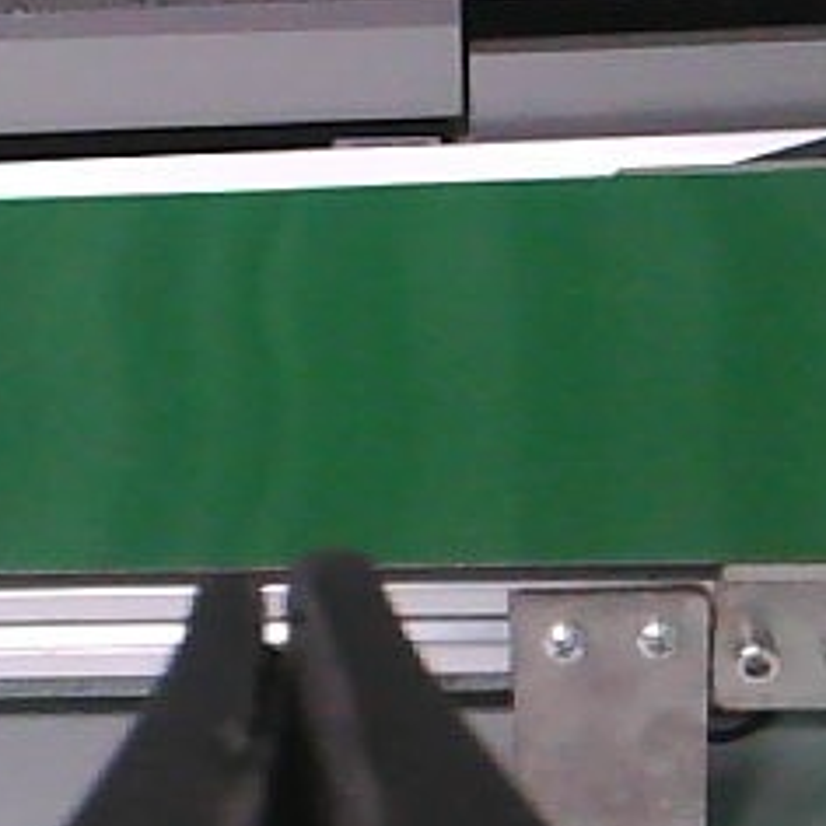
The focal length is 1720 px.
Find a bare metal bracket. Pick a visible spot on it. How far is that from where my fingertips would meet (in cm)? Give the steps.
Where the fingertips would meet: at (313, 698), depth ≈ 11.7 cm
Bare metal bracket: at (610, 659), depth ≈ 29.6 cm
Forward = object depth − fingertip depth = 29.6 − 11.7 = 17.9 cm
Right of the fingertips ≈ 5.6 cm
Down from the fingertips ≈ 4.3 cm
Total distance = √(forward² + right² + down²) = √(17.9² + 5.6² + 4.3²) = 19.2 cm
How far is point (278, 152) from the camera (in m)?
0.628
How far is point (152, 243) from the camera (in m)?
0.411
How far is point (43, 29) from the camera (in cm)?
60.7
